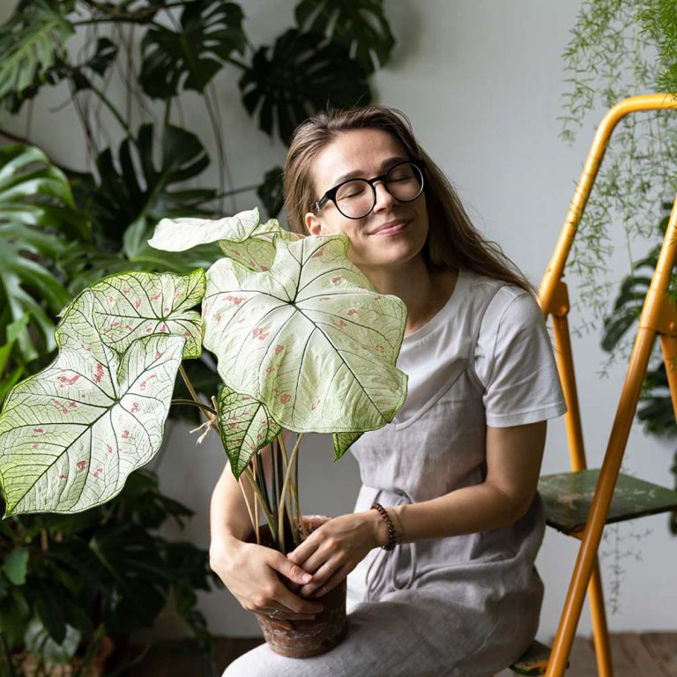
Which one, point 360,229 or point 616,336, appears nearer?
point 360,229

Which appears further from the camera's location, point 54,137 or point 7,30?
point 54,137

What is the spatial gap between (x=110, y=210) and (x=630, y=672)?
1.75 metres

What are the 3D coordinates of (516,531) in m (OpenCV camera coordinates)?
(0.26, 0.28, 1.33)

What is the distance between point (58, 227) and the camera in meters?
1.89

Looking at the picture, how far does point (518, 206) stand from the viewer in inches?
93.0

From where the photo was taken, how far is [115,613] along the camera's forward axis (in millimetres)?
1988

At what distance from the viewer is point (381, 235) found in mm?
1192

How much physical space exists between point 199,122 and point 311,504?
3.59 feet

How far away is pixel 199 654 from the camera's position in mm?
2219

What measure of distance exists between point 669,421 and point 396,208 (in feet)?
4.50

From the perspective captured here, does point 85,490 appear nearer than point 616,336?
Yes

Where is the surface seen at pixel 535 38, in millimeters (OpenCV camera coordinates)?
(495, -755, 2285)

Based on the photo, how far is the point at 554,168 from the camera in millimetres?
2330

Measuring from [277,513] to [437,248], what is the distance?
0.49 metres

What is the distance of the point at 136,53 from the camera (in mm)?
2379

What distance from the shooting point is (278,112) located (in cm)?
238

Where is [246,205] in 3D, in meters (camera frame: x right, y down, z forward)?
(-0.25, -0.36, 2.46)

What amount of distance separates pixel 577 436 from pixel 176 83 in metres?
1.34

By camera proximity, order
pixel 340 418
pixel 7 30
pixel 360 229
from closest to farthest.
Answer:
pixel 340 418 < pixel 360 229 < pixel 7 30

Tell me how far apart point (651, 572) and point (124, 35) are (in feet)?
6.62

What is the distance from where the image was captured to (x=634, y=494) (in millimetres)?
1421

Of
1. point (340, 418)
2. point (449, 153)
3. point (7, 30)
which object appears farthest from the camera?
point (449, 153)
